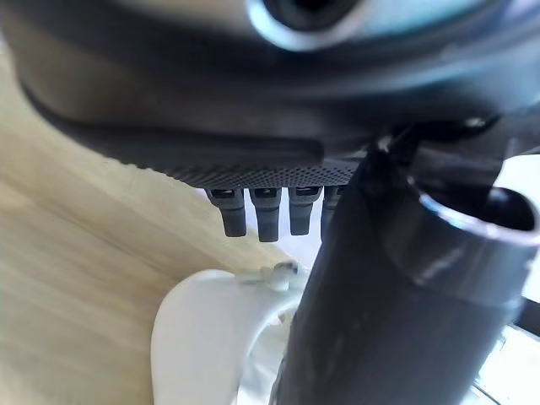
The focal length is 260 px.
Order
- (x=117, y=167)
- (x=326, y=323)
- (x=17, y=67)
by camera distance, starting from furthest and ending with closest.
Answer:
1. (x=117, y=167)
2. (x=326, y=323)
3. (x=17, y=67)

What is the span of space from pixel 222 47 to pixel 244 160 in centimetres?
2.6

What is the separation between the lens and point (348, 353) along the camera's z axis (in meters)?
0.064

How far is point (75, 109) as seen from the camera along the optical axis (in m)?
0.054

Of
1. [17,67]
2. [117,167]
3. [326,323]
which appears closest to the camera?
[17,67]

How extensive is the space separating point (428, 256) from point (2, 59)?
0.977 feet

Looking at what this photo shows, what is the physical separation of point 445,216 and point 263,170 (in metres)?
0.046

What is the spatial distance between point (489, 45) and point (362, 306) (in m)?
0.056

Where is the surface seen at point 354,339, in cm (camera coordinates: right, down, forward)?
(1.7, 3.0, 6.3)

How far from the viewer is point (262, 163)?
6.8 centimetres

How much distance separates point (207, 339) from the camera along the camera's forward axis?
0.193 metres

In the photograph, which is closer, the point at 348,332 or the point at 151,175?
the point at 348,332

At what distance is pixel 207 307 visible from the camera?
20.5 cm

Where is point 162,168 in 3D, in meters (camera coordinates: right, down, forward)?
(-0.032, -0.012, 0.070)

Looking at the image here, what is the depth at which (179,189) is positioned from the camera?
0.831 ft

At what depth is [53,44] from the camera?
4.3 centimetres

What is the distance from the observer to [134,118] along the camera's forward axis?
0.056m

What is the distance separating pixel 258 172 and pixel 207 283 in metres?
0.166

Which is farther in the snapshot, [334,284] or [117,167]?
[117,167]

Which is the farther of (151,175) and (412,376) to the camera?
(151,175)

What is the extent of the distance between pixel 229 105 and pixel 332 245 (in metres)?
0.041

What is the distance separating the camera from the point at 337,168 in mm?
74

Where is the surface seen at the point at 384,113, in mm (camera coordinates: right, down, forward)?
(21, -21, 54)
